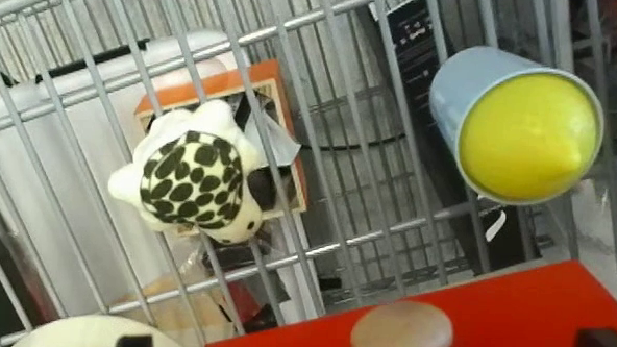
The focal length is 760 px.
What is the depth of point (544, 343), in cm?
19.0
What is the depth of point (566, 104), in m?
0.249
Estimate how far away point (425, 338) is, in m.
0.178
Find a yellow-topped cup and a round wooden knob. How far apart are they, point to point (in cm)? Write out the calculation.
Yellow-topped cup: at (517, 112), depth ≈ 25.2 cm
Round wooden knob: at (401, 336), depth ≈ 18.2 cm
Gap across the image ≈ 8.7 cm
Depth gap = 25.2 − 18.2 = 7.0 cm
Total distance = √(gap across the image² + depth gap²) = √(8.7² + 7.0²) = 11.2 cm
